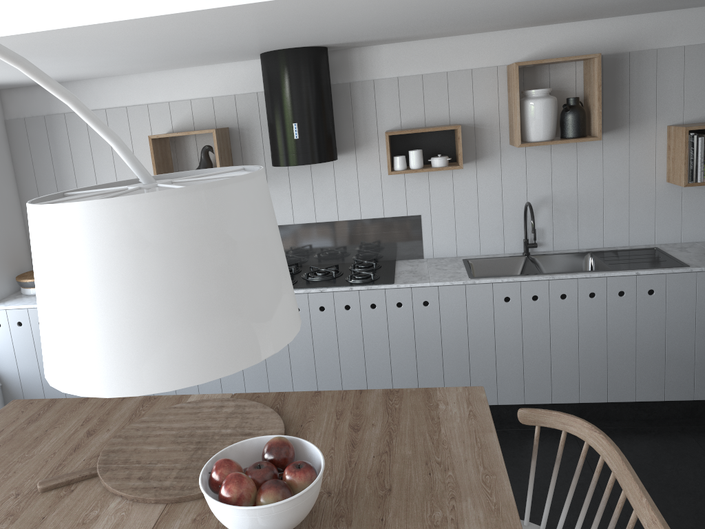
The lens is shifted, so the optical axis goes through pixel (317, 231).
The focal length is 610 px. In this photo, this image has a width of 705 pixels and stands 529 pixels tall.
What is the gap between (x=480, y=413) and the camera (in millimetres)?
2002

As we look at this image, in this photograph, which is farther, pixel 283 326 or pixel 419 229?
pixel 419 229

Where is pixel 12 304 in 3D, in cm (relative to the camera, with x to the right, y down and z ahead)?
(-198, 47, 396)

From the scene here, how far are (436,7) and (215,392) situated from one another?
2.60m

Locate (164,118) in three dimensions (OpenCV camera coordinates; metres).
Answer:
(-1.04, -0.77, 4.11)

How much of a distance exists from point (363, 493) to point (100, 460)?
2.78 feet

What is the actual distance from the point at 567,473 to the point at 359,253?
5.88 feet

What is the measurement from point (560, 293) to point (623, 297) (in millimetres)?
336

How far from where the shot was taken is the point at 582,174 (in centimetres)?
381

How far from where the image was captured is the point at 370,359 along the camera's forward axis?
144 inches

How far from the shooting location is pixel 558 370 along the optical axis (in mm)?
3503

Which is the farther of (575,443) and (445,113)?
(445,113)

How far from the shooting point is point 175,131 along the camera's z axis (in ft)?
13.5

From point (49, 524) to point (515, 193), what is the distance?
317cm

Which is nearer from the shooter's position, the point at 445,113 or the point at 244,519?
the point at 244,519

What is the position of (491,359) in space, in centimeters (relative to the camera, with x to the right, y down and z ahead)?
(102, 75, 355)

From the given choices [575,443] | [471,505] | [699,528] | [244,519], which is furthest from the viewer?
[575,443]

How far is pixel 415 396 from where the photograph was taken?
2.17m

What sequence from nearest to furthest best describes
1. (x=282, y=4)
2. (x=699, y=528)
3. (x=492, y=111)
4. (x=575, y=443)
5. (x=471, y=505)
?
(x=471, y=505) → (x=282, y=4) → (x=699, y=528) → (x=575, y=443) → (x=492, y=111)

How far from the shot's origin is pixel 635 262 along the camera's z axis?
3504 millimetres

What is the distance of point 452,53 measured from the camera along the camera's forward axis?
149 inches

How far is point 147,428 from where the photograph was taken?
6.87ft

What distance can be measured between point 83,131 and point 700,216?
160 inches
